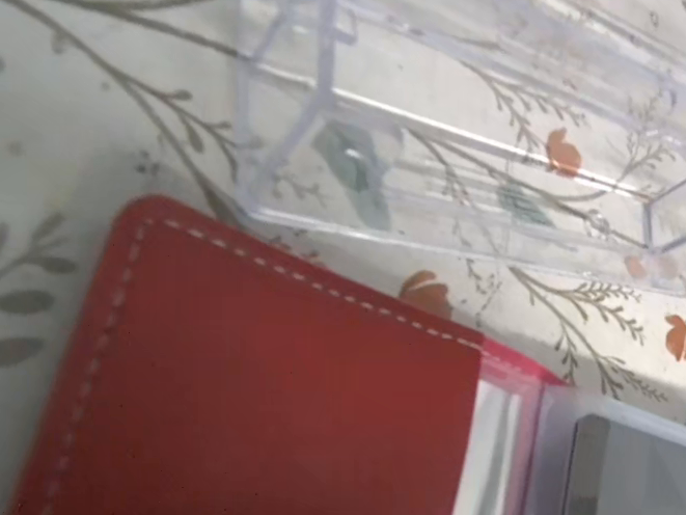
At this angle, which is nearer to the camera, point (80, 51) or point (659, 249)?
point (80, 51)

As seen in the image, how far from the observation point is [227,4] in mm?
133

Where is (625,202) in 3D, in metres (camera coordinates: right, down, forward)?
(0.070, -0.014, 0.168)

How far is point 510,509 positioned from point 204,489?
0.195ft

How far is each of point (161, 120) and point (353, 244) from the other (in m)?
0.033

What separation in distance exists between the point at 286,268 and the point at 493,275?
0.153 ft

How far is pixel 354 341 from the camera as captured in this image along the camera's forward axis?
0.394 ft

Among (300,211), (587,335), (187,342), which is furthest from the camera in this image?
(587,335)

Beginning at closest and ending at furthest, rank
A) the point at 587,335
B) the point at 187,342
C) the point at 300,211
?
the point at 187,342 < the point at 300,211 < the point at 587,335

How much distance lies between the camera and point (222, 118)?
129 millimetres

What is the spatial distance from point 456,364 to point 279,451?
0.035 meters

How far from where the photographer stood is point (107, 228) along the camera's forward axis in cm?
11.9

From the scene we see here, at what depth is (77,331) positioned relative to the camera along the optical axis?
0.111 metres

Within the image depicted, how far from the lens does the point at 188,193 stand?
0.124 meters

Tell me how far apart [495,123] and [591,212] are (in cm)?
3.1

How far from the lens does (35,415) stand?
11.0 cm

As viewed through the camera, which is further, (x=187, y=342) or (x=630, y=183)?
(x=630, y=183)

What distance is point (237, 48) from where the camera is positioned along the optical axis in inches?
5.22

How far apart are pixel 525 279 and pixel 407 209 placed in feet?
0.100

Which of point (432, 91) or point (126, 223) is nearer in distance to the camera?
point (126, 223)

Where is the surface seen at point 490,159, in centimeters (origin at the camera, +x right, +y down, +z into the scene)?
(3.1, -2.0, 15.1)

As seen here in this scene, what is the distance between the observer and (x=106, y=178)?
12.0 centimetres

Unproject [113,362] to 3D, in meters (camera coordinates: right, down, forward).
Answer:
(-0.028, 0.014, 0.108)
